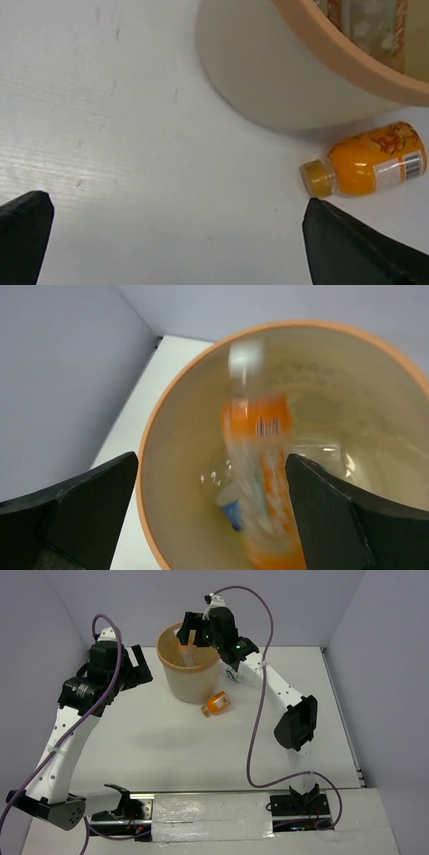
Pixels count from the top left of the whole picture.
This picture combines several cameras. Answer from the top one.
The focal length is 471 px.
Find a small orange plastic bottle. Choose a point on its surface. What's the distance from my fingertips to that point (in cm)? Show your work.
Where the fingertips would meet: pixel (175, 203), depth ≈ 14.9 cm
Small orange plastic bottle: pixel (368, 161), depth ≈ 45.6 cm
Forward = object depth - fingertip depth = 45.6 - 14.9 = 30.7 cm
Right of the fingertips ≈ 17.5 cm
Down from the fingertips ≈ -0.7 cm
Straight-line distance = sqrt(forward^2 + right^2 + down^2) = sqrt(30.7^2 + 17.5^2 + (-0.7)^2) = 35.3 cm
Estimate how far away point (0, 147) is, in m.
0.44
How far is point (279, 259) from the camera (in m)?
0.49
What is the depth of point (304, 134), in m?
0.51
